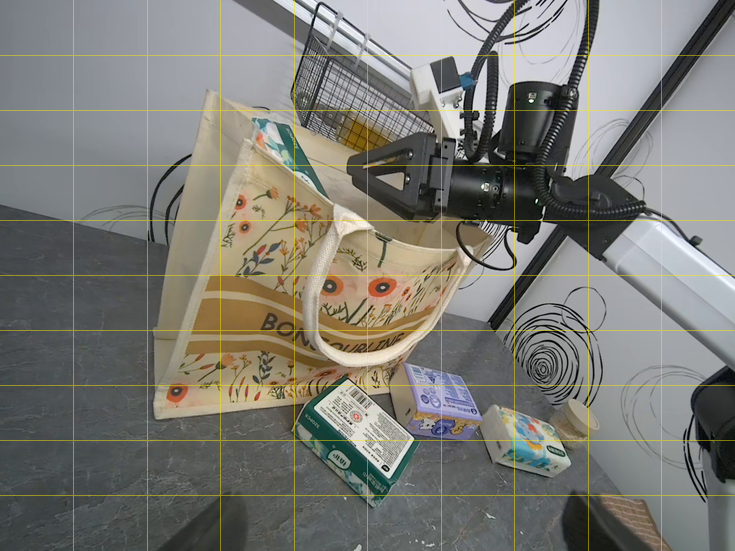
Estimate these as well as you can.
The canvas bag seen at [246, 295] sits 31.7cm from the gripper's fingertips.
